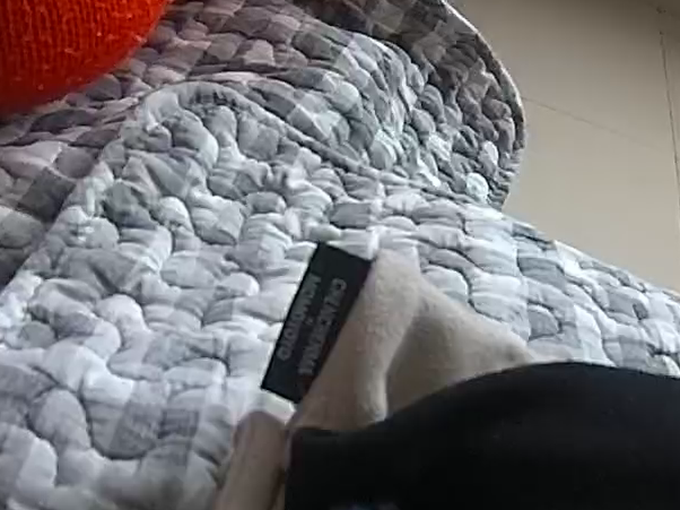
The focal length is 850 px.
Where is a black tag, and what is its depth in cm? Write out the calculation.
Location: (308, 317)
Edges: (282, 399), (345, 250)
Apparent span = √((345 - 282)² + (399 - 250)²) = 162 px
Physical span ≈ 3.4 cm
Depth = focal length · physical span / apparent span = 850 · 3.4 / 162 = 17.8 cm
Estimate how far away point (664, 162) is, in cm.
124.9
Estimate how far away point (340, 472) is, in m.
0.154
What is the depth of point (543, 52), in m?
1.440
